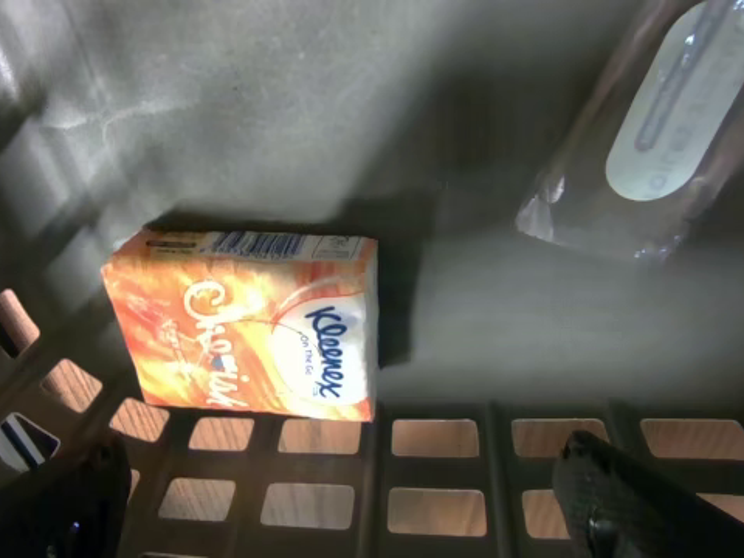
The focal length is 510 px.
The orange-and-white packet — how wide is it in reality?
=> Maybe 7.3 cm.
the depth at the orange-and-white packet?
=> The camera is 13.3 cm from the orange-and-white packet.
